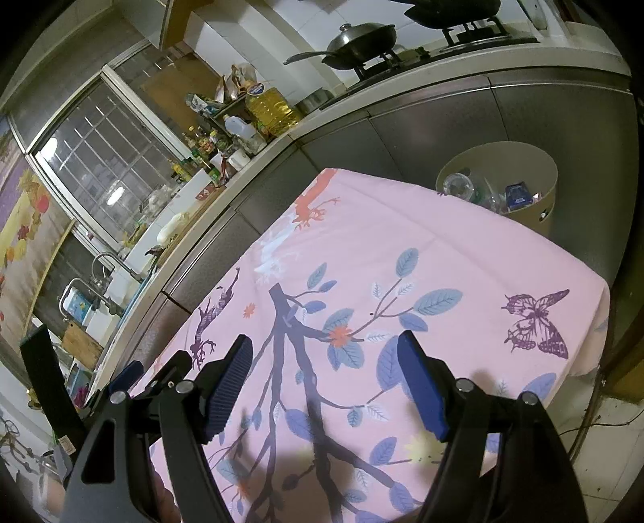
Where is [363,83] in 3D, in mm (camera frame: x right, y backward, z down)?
(130, -627, -636)

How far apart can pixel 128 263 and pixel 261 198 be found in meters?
0.795

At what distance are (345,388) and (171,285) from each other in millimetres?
727

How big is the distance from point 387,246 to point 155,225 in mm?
1223

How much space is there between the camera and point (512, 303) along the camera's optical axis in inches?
6.54

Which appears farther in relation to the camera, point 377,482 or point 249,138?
point 249,138

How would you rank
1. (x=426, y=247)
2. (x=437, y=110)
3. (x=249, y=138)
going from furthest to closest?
(x=249, y=138)
(x=437, y=110)
(x=426, y=247)

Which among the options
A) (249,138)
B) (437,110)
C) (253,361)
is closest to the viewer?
(253,361)

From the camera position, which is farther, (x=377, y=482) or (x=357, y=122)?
(x=357, y=122)

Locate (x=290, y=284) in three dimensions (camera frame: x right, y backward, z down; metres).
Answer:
(-0.052, -0.378, 0.013)

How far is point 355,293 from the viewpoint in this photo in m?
0.287

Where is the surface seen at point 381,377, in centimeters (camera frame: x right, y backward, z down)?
(5.3, -20.8, 9.2)

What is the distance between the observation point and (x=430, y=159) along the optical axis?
589 millimetres

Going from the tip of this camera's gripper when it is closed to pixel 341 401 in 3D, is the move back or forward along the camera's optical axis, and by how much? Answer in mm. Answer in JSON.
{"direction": "forward", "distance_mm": 86}

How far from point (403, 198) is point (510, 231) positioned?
0.543ft

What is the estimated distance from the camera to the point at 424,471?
0.439 ft

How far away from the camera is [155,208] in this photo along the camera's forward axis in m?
1.037

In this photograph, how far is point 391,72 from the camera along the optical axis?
500 mm

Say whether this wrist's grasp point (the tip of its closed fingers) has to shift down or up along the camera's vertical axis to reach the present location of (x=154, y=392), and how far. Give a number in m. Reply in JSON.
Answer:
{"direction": "down", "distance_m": 0.042}

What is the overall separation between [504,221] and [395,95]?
1.616ft

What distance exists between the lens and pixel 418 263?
0.838ft

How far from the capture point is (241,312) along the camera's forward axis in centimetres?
41.9

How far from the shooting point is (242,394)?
0.969 feet

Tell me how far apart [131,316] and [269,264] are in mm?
588

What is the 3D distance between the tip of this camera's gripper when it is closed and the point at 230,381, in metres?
0.055

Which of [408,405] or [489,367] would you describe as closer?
[489,367]

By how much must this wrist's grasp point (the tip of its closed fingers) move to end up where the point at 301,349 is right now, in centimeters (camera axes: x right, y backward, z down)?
(-2.8, -15.4, 5.1)
